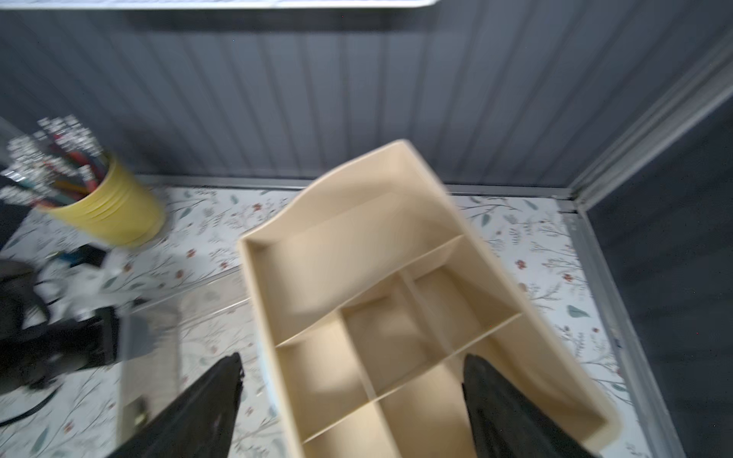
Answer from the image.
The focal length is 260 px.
[request] Where along the depth axis is pixel (322, 265), counting from the camera? Give it in inches.
[reply] 8.8 in
[request] Would pixel (202, 104) be farther from the viewpoint than pixel (196, 23)?
[reply] yep
[request] Give me the depth of pixel (582, 374). Give it in inches.
[reply] 5.1 in
[request] distance camera pixel (83, 81)
Give it in inches.
[reply] 16.6 in
[request] What's the distance to pixel (539, 121) from the camera position? Give it in inches.
[reply] 16.7 in
[request] In this image, is pixel (552, 271) over 36 in away from the camera?
[reply] nope
